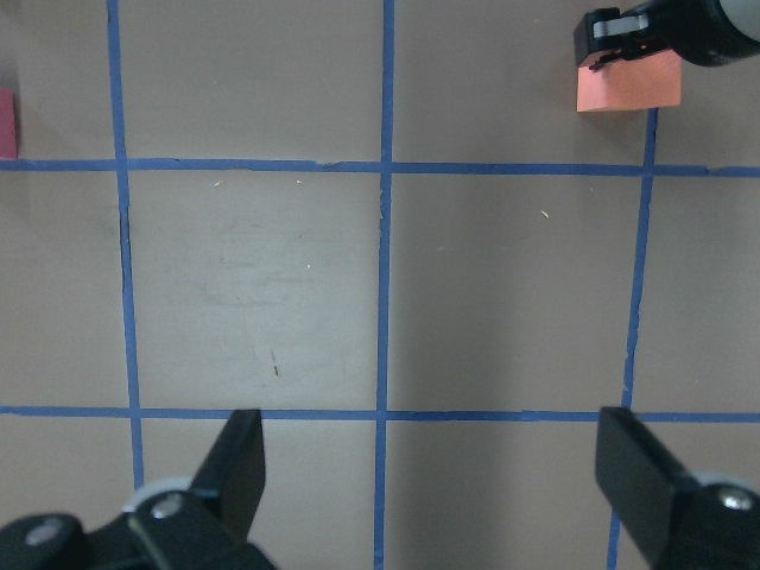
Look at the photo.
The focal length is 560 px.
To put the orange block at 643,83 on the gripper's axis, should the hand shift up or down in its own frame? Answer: up
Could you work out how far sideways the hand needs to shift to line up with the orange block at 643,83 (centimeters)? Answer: right by 18.0
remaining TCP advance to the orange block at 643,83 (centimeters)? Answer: 31.4
